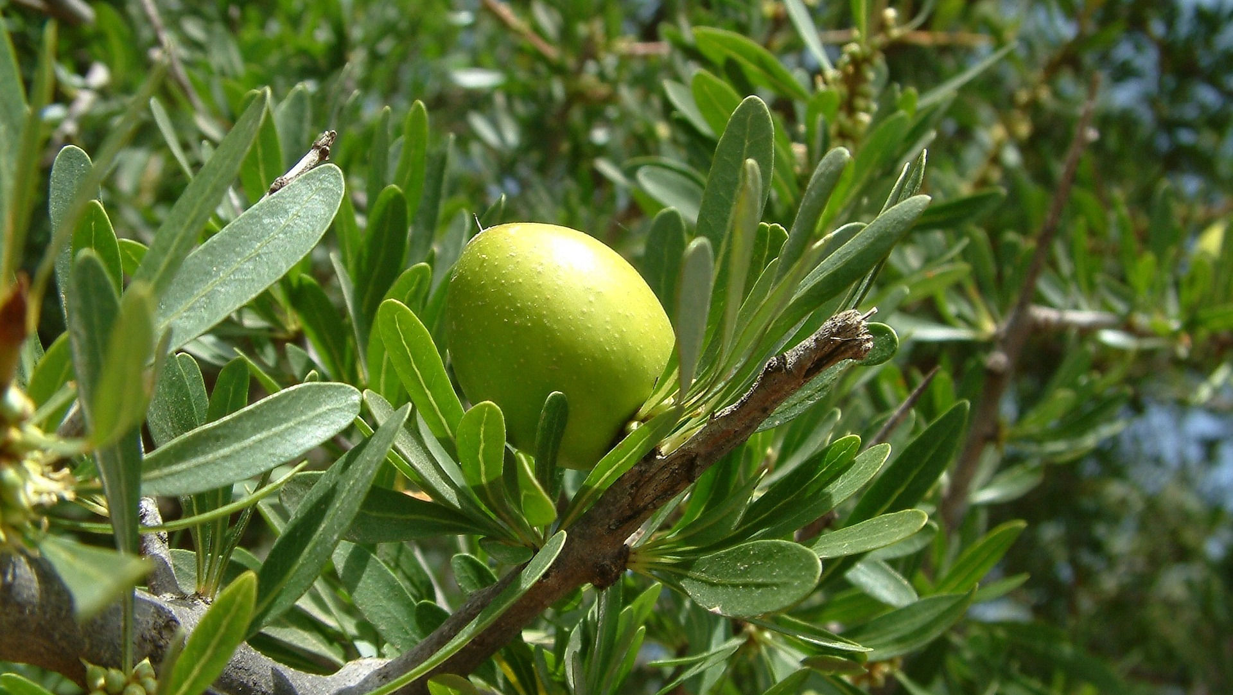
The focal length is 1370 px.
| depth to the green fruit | 14.5 centimetres. |
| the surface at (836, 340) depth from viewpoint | 13.5 centimetres. |
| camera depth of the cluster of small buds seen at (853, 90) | 23.0 centimetres. |
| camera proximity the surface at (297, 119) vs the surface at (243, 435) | The surface at (243, 435). |
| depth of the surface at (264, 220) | 14.0 centimetres. |
